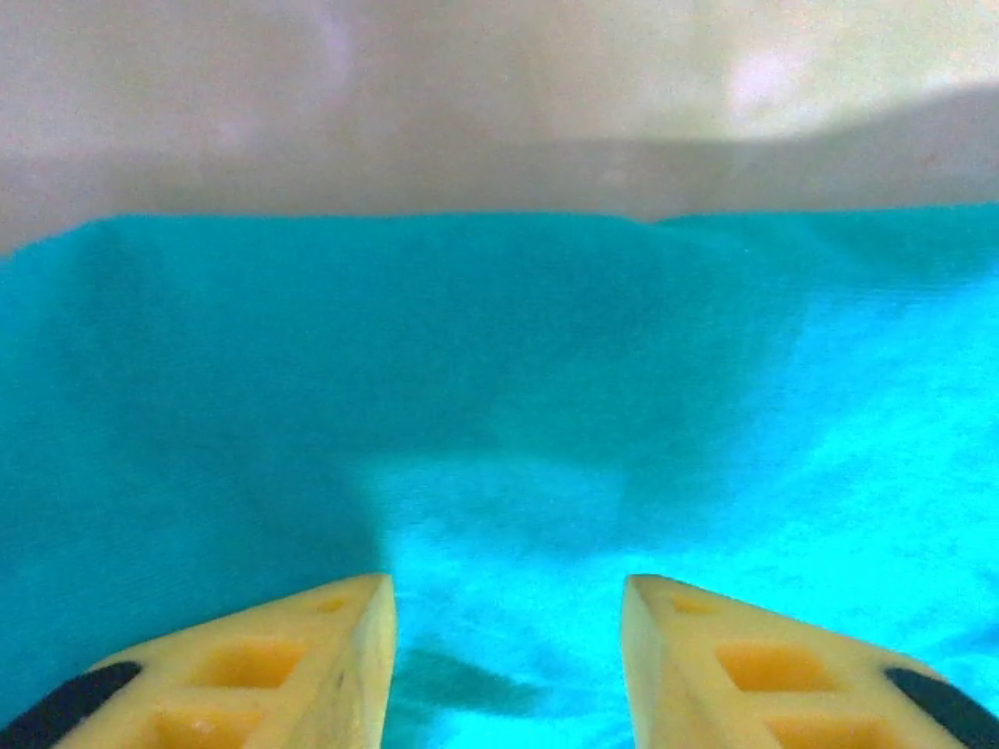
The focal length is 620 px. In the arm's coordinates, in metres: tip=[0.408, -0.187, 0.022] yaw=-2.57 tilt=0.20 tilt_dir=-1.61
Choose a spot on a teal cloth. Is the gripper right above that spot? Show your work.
Teal cloth: pixel (501, 412)
Where the gripper would land: (506, 565)
Error right in the picture: about -0.002 m
Error up in the picture: about 0.027 m
Picture right, in the arm's axes = (cos(yaw), sin(yaw)) = (cos(-2.57), sin(-2.57)) = (-0.841, -0.541)
Picture up, in the arm's axes = (-sin(yaw), cos(yaw)) = (0.541, -0.841)
Move = error right * picture right + error up * picture up = -0.002 * (-0.841, -0.541) + 0.027 * (0.541, -0.841) = (0.016, -0.022) m
Target = tip + move = (0.408, -0.187) + (0.016, -0.022) = (0.424, -0.209) m
Length of the move = sqrt(0.016^2 + (-0.022)^2) = 0.027 m
Lined up (within 0.02 m)? 0.027 >= 0.02, so no
